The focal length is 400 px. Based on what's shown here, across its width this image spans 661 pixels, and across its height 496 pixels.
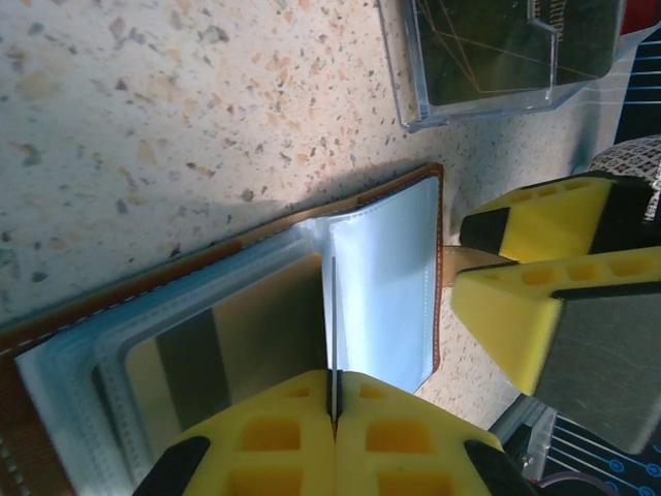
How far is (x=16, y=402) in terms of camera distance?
69mm

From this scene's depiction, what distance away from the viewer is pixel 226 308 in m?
0.088

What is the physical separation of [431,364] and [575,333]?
0.281 feet

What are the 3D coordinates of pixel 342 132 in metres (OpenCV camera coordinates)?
(0.004, -0.035, 0.124)

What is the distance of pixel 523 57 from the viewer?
0.404 feet

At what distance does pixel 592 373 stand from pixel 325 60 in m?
0.117

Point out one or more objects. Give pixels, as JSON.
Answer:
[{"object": "clear tray box", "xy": [496, 62]}]

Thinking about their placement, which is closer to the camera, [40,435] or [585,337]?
[40,435]

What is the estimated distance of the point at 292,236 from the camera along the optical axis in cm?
10.7

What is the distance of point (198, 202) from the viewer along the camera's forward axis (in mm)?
93

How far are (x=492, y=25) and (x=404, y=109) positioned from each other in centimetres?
3.7

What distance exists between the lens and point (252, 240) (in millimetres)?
103

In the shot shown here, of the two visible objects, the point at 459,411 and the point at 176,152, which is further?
the point at 459,411

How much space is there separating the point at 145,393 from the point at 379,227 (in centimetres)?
8.2

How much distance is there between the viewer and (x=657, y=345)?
0.344 feet

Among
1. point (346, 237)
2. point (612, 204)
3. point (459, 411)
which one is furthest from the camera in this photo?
point (459, 411)

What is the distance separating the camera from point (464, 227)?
0.192 m

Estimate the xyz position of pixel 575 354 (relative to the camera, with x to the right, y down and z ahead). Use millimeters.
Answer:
(70, 31, 114)
